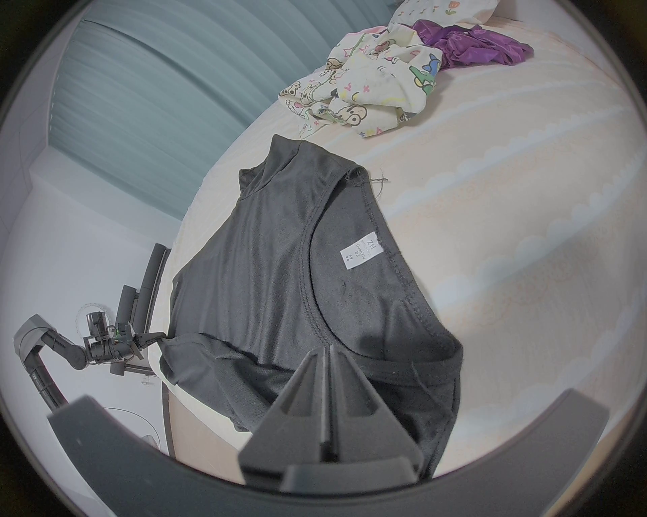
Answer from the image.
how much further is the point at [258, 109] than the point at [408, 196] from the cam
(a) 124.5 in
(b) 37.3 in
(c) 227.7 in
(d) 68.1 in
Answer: b
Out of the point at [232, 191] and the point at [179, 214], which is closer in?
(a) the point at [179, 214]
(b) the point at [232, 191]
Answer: b
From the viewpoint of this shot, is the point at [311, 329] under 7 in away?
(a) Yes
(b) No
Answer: a
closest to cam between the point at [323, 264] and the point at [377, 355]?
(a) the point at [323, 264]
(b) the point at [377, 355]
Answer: b
